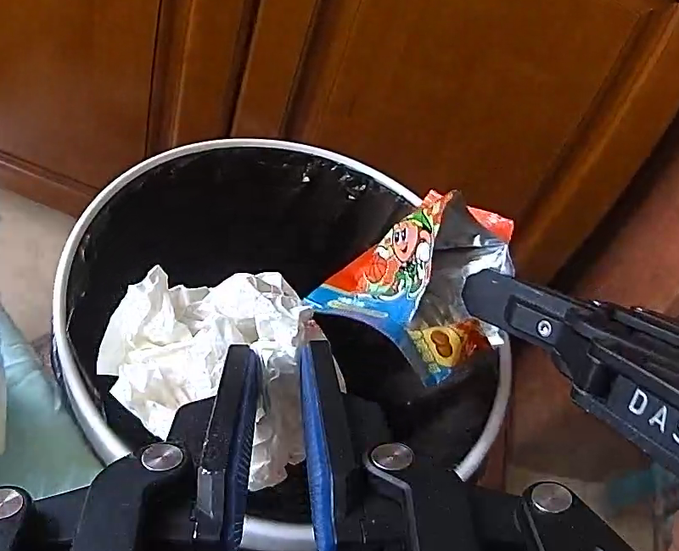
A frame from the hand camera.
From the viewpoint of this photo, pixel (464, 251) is 23.0 cm away.
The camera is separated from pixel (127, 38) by 49.0 cm.
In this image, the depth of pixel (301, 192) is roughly 28.6 cm.
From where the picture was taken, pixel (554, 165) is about 52.8 cm away.
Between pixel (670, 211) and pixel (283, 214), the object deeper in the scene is pixel (670, 211).
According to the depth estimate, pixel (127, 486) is 6.8 cm from the camera.
